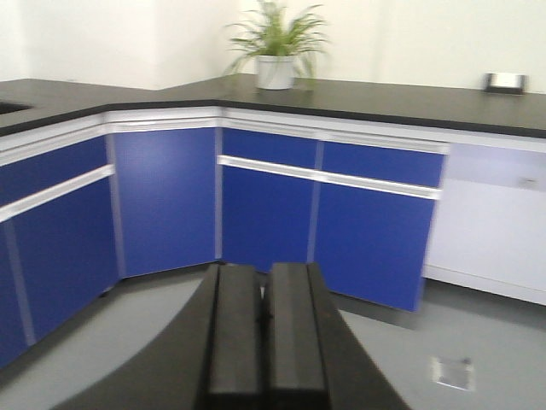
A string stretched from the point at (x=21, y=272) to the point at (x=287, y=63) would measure 1.2 m.
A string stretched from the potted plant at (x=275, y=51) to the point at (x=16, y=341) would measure 1.3 m.
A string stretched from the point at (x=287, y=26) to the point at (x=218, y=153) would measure 0.8 m.
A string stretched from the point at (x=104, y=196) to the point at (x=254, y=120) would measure 0.6 m.
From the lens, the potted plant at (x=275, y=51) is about 1.6 m away.
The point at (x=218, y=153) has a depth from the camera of 1.6 m.
